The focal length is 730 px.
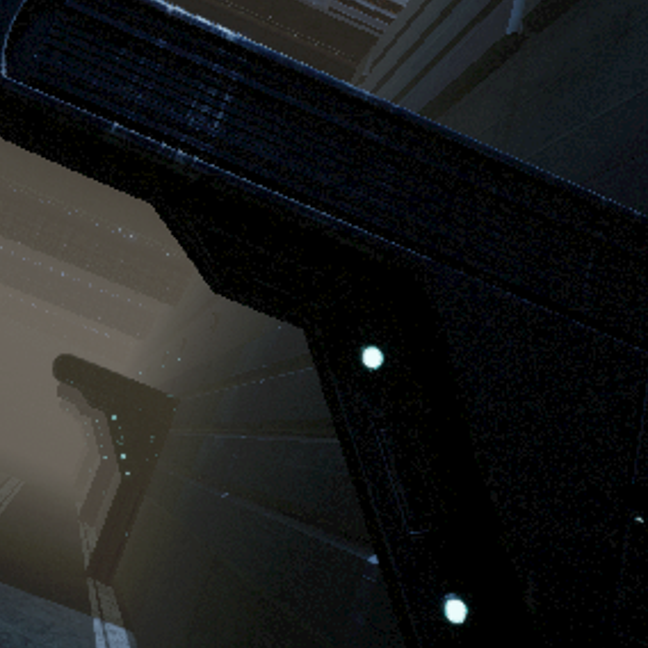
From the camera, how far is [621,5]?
6.08 metres

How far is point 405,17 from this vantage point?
12.4 m

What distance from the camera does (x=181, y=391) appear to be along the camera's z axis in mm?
21159

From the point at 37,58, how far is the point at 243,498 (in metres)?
9.39

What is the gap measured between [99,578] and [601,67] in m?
17.8

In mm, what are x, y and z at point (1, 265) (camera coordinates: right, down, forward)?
(-20797, -3710, 44427)

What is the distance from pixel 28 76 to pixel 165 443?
710 inches

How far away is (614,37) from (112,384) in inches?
656

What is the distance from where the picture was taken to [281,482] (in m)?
9.21

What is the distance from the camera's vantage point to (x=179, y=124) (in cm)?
298

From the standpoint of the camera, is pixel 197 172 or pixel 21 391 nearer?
pixel 197 172

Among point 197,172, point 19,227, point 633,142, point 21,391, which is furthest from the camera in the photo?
point 21,391

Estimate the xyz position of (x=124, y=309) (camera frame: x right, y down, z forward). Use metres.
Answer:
(-13.24, -1.08, 46.95)

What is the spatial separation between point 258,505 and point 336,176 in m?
7.55

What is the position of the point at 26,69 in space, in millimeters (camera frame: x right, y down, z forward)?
(-1258, -1068, 2809)

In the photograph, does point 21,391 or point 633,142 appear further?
point 21,391

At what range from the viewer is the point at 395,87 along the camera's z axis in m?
11.1

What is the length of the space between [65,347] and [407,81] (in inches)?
2469

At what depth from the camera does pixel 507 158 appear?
11.4 ft

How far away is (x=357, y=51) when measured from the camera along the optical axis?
14606mm

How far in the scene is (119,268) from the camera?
32.5m

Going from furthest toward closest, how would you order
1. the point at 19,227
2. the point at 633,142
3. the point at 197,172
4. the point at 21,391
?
the point at 21,391
the point at 19,227
the point at 633,142
the point at 197,172
